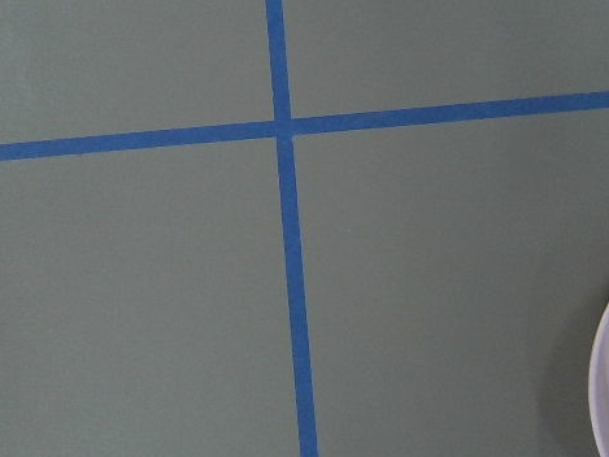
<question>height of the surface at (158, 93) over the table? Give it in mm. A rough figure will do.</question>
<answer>0 mm</answer>
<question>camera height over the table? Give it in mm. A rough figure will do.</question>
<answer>352 mm</answer>
